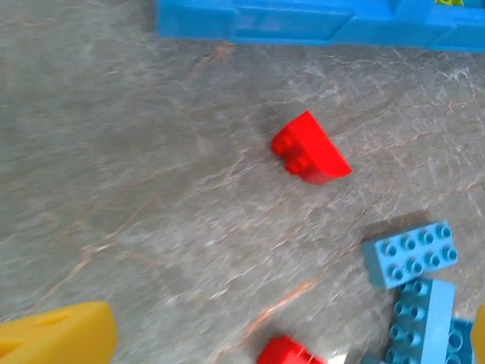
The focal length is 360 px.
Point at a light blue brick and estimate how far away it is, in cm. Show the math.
Pixel: (398, 259)
Edges: (366, 268), (453, 243)
Apparent span = sqrt((453 - 366)^2 + (268 - 243)^2) = 91 px
Real span ≈ 6.6 cm
Depth = focal length * real span / apparent span = 360 * 6.6 / 91 = 26.1 cm
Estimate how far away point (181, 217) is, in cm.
21.7
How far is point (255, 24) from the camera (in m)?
0.21
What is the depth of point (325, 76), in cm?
26.7
